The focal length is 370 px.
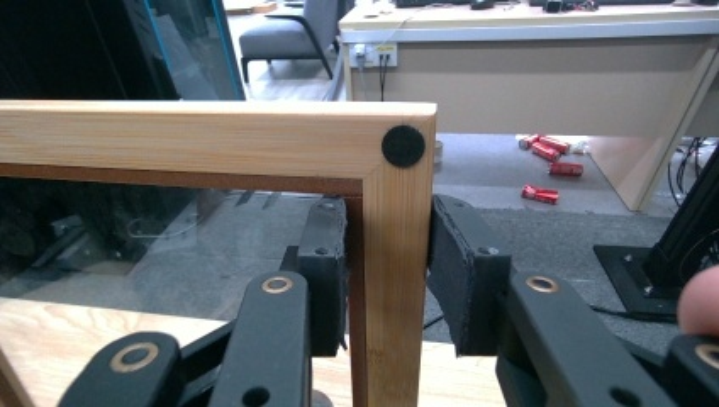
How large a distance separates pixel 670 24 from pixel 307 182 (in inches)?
59.95

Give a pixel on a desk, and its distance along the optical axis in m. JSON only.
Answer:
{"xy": [526, 60], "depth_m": 1.263}

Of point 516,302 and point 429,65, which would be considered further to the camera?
point 429,65

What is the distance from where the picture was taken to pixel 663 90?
126.6cm

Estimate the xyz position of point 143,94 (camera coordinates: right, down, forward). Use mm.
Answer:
(-704, -356, 1196)

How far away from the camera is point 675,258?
1.095 metres

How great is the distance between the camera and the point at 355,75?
4.502 ft

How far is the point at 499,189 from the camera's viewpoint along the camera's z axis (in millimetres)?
1715

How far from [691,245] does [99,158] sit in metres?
1.416

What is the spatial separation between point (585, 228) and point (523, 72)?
2.206 feet

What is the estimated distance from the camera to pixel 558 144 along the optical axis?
190.8cm

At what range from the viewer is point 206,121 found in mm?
97

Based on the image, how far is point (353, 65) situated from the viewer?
134.0cm

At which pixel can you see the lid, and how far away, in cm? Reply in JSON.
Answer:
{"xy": [212, 136], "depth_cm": 9.9}

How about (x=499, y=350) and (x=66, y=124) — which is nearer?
(x=499, y=350)

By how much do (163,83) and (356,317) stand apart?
1394mm

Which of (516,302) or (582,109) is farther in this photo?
(582,109)

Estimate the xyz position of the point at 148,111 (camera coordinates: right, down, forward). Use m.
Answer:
(-0.057, -0.025, 0.100)

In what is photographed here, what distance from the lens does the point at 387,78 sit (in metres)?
1.369
